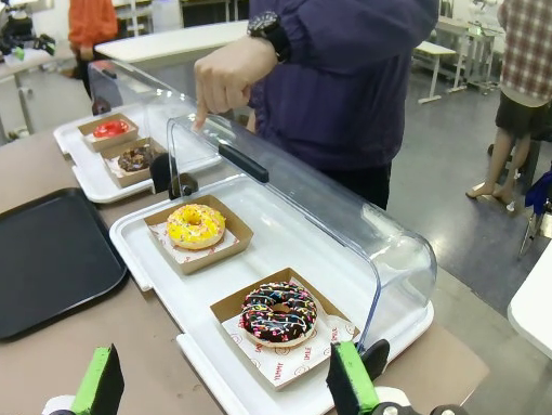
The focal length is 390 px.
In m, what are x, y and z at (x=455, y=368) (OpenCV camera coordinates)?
(0.234, 0.202, 0.437)

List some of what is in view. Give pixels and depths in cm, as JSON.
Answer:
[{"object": "yellow donut", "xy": [195, 225], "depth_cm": 60.1}]

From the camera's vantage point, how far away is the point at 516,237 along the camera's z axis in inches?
74.94

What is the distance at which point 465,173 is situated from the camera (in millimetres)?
2478

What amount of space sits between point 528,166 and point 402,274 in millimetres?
2264

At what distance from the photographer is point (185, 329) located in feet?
1.479

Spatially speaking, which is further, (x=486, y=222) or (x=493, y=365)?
(x=486, y=222)

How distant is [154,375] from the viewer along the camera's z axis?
16.50 inches

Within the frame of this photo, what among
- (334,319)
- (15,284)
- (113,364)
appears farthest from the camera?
(15,284)

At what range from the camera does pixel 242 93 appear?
50.2cm

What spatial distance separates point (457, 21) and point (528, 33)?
2989 millimetres

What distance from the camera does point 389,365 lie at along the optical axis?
443 mm

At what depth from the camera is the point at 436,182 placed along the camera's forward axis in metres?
2.368

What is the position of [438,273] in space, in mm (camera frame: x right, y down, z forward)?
(698, 273, 1556)

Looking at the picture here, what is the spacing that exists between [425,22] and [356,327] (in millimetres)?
474

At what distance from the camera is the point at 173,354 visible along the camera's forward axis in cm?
44.6

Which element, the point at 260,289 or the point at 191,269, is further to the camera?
the point at 191,269

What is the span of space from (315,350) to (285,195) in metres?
0.187
